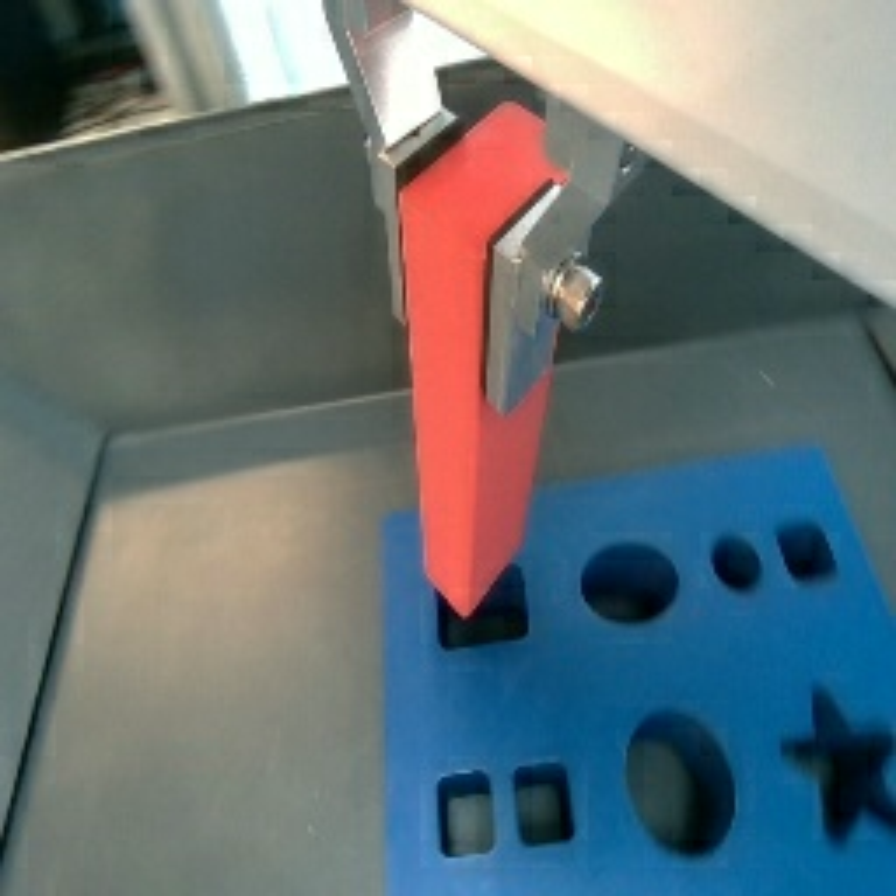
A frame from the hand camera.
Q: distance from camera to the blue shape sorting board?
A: 25.2cm
